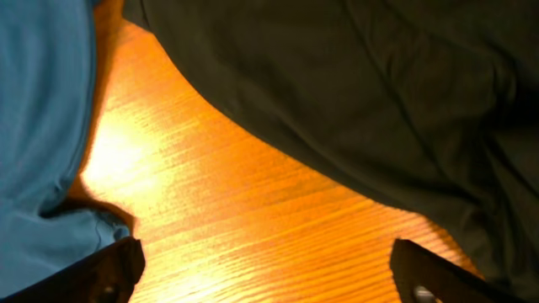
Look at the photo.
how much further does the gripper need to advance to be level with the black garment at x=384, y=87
About 16.5cm.

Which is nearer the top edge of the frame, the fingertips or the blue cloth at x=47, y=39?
The blue cloth at x=47, y=39.

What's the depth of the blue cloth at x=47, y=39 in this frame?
About 25.1cm.

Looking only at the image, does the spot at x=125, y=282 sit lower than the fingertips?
Yes.

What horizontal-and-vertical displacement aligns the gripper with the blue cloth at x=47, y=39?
Left by 20.5cm, up by 6.1cm.

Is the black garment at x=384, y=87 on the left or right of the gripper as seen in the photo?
Right.

